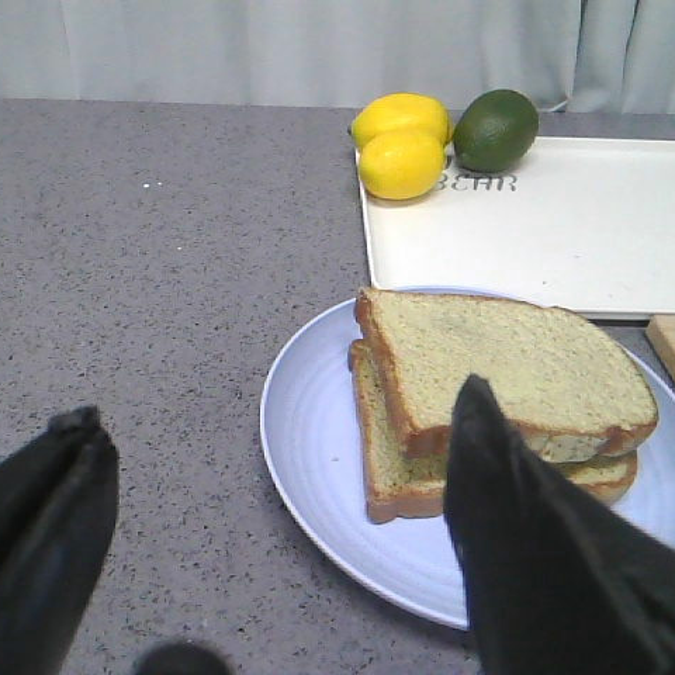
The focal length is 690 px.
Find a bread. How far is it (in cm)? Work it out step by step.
Location: (578, 400)
Endpoints: (379, 372), (645, 381)
Size in pixels = √((645 - 379)² + (381 - 372)²) = 266 px
Real size ≈ 14.1 cm
Distance = focal length · real size / size in pixels = 690 · 14.1 / 266 = 36.6 cm
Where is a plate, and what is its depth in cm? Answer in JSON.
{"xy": [402, 558], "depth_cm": 32.1}
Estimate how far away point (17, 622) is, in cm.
7.8
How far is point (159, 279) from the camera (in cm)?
49.6
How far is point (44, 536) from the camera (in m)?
0.083
